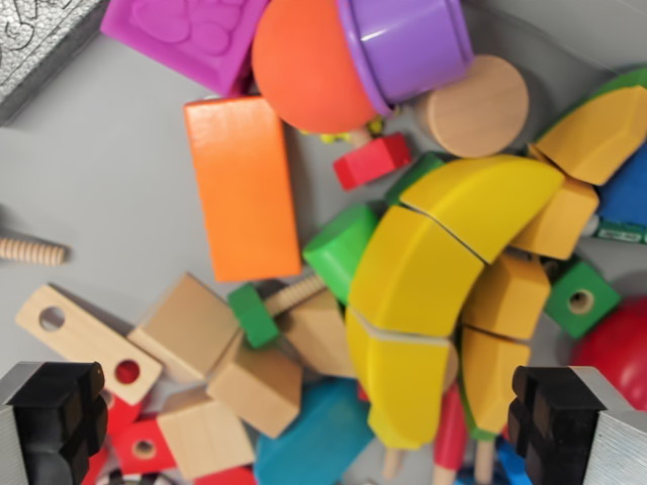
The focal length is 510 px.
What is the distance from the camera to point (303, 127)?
21.3cm

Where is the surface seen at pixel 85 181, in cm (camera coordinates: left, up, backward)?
(11.9, 2.7, -27.5)

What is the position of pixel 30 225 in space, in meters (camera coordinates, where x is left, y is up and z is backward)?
(0.151, 0.004, -0.282)

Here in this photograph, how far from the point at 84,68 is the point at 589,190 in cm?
24.2

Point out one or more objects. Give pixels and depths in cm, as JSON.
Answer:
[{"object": "orange ball", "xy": [303, 71], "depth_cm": 19.2}, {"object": "sliced yellow banana", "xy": [425, 274], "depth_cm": 21.2}, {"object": "green cube", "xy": [339, 248], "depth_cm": 24.2}, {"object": "orange block", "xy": [243, 186], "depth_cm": 25.4}, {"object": "magenta tile", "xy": [186, 35], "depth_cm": 20.6}, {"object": "red brick", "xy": [373, 163], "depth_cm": 23.6}]

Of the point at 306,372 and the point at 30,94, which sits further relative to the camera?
the point at 306,372

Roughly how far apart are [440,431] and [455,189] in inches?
6.28

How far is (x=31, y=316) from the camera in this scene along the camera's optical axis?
0.284 m

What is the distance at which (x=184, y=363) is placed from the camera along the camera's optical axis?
270 mm

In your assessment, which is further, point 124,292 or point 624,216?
point 124,292

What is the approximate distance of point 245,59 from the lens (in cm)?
21.3

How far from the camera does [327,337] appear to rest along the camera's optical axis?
27.3 centimetres

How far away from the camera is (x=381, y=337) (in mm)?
212

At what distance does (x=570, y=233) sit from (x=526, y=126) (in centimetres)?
5.9

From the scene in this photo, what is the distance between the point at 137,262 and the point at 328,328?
0.110 metres

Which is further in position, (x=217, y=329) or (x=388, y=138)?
(x=217, y=329)

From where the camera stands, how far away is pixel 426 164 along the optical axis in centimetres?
25.0

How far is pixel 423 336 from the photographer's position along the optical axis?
22.2cm
